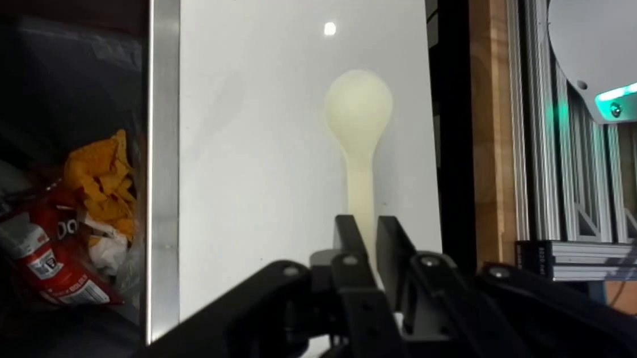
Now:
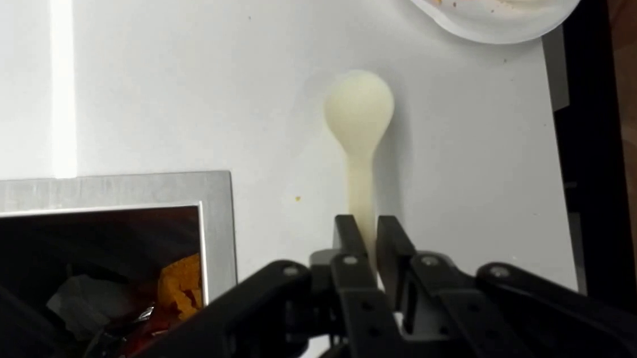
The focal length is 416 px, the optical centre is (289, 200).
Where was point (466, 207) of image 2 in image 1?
[359, 44]
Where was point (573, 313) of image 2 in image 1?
on the gripper
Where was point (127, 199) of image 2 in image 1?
out of view
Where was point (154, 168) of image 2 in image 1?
out of view
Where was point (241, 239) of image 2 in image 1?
[184, 29]
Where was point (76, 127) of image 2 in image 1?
out of view
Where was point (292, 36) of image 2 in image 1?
out of view
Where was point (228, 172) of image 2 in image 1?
out of view
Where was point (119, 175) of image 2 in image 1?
out of view
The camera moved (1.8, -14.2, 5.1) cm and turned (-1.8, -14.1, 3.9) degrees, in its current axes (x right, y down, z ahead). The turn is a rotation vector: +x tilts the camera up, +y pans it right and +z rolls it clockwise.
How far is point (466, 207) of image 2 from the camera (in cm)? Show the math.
Same point in image 1: (359, 44)
Lens distortion: small
Corrected for the turn = (359, 44) rotated by (1.8, 14.1, -3.9) degrees = (460, 8)
Disparity in y = 8 - 207 = -199 px
Pixels from centre = 8 - 200 = -192 px
Depth = (focal length × move down - pixels from centre × move ahead) / disparity = (416 × (-14.2) - (-192) × 5.1) / (-199) = (-5907.2 - (-979.2)) / (-199) = -4928 / (-199) = 24.8 cm
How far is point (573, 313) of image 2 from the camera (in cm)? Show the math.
Same point in image 1: it moves with the camera, so can't triangulate
Estimated depth ≈ 10.2 cm
